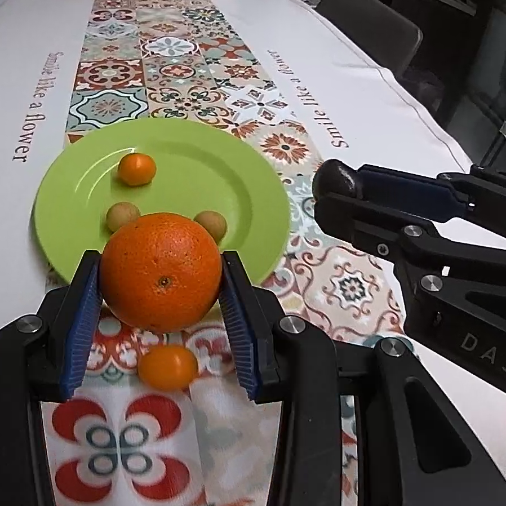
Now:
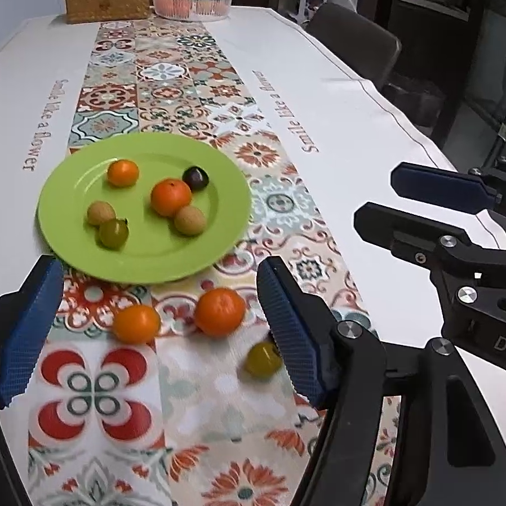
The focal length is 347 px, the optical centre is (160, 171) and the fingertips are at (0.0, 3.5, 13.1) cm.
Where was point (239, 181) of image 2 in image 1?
[274, 181]
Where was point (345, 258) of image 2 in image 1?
[385, 274]
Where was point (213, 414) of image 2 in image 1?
[258, 464]
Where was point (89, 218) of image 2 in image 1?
[109, 223]
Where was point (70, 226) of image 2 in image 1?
[73, 232]
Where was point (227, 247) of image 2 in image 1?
[272, 264]
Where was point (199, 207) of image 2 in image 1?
[223, 211]
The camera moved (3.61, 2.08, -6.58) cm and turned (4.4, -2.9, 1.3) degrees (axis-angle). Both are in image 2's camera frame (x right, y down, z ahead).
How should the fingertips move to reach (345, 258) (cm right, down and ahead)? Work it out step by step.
Match in image 1: (385, 274)
Lens distortion: too large to triangulate
Depth by eye: about 30.4 cm
Right of the camera: about 18.5 cm
Down from the camera: about 8.7 cm
Offset = (right, down, depth) - fingertips = (18.5, 8.7, 30.4) - (0.0, 3.5, 13.1) = (18.5, 5.2, 17.3) cm
Is that point where the fingertips would close? no
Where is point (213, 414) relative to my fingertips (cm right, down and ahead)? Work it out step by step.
Match in image 1: (258, 464)
Lens distortion: too large to triangulate
Depth by eye: about 20.3 cm
Right of the camera: about 3.8 cm
Down from the camera: about 17.5 cm
Offset = (right, down, depth) - fingertips = (3.8, 17.5, 20.3) - (0.0, 3.5, 13.1) = (3.8, 14.0, 7.2) cm
Is that point where the fingertips would close? no
